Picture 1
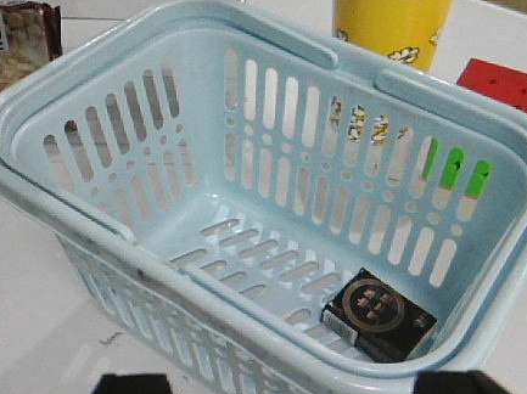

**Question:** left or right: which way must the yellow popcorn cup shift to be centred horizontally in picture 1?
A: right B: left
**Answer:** B: left

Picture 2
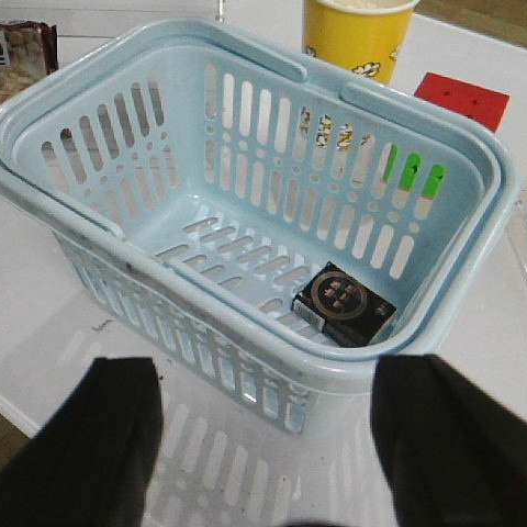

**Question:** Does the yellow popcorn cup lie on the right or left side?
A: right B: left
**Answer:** A: right

